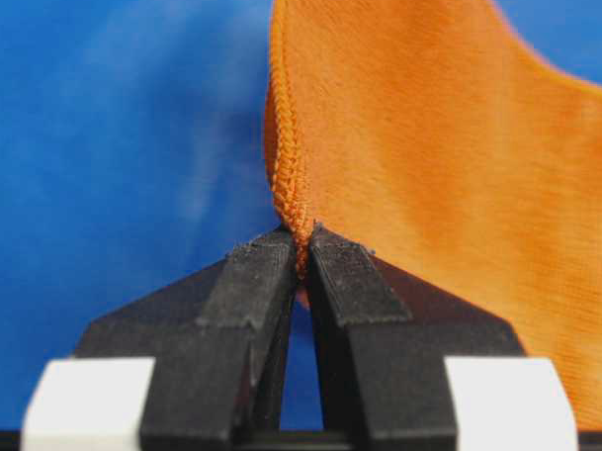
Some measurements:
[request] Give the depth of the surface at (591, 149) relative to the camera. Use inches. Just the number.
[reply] 10
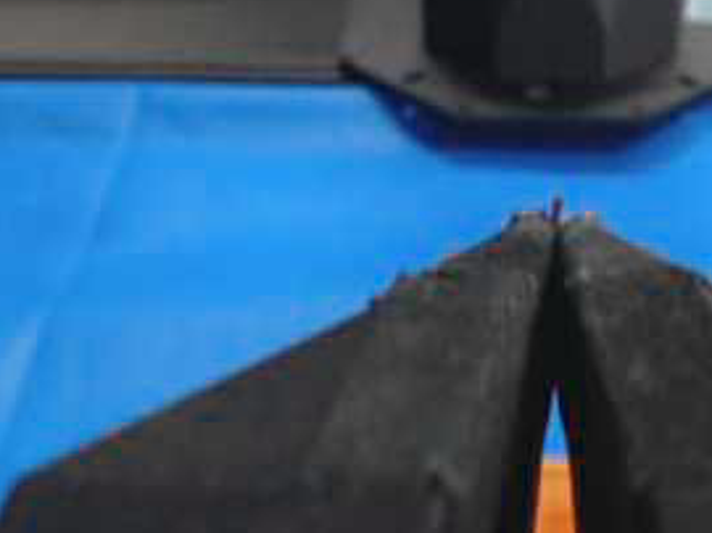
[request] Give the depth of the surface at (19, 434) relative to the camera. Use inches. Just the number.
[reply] 23
